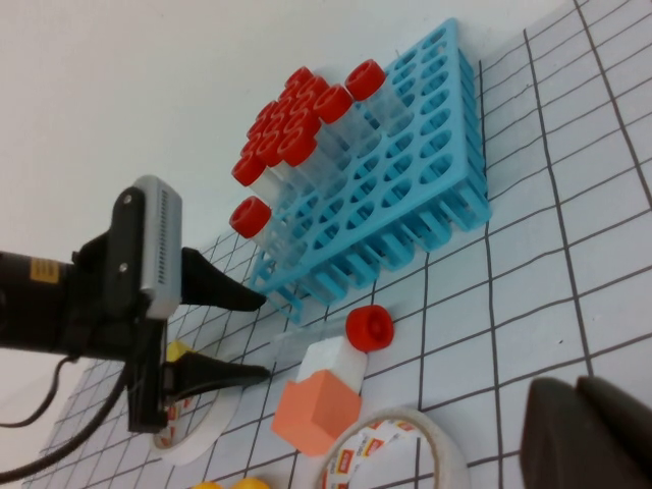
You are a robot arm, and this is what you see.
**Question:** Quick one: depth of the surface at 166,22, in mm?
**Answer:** 600 mm

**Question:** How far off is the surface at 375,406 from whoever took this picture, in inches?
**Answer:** 14.3 in

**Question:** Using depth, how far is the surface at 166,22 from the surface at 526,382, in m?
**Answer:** 0.483 m

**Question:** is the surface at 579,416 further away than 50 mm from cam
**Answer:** yes

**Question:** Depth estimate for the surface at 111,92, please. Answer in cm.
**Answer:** 66.0 cm

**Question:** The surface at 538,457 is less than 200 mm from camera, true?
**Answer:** yes

